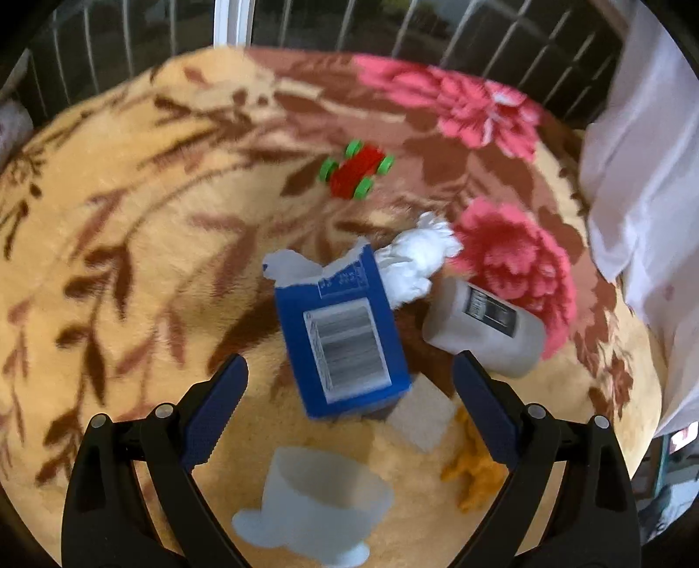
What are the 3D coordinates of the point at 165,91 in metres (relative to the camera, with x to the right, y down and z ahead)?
(-0.231, -0.240, 0.208)

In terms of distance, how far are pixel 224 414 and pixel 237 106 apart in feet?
0.925

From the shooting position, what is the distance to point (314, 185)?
0.203m

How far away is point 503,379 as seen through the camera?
0.179 m

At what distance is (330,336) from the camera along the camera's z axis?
10.8 centimetres

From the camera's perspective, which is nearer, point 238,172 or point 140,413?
point 140,413

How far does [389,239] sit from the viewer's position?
0.651 ft

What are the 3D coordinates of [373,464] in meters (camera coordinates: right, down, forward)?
(0.013, 0.110, 0.138)

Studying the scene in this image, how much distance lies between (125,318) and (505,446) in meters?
0.204

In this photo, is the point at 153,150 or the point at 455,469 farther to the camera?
the point at 153,150

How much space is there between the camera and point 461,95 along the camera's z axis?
33.1 centimetres

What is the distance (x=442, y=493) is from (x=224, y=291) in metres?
0.195

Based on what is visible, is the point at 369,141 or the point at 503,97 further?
the point at 503,97

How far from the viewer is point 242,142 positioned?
0.204 metres

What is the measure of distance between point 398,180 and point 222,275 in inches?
6.64

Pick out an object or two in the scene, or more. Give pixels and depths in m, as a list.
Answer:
- translucent cup (323, 494): 0.087 m
- orange peel (472, 476): 0.138 m
- torn blue carton (345, 337): 0.109 m
- floral blanket (131, 262): 0.139 m
- grey bottle (485, 328): 0.141 m
- crumpled white tissue (415, 262): 0.157 m

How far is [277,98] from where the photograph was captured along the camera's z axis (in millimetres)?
240

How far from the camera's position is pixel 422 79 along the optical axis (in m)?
0.322
